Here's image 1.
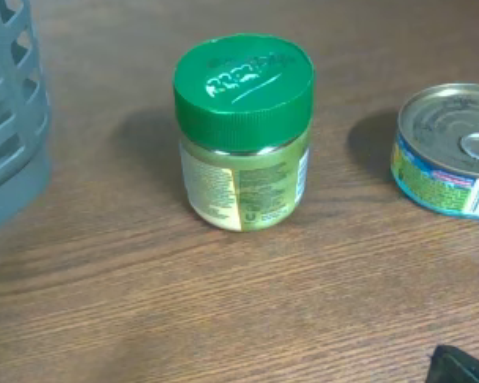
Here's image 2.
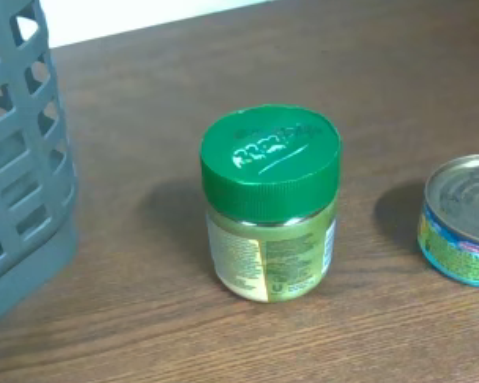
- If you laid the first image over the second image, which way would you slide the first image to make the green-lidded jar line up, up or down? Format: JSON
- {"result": "down"}
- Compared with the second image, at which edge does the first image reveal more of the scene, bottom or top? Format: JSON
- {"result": "bottom"}
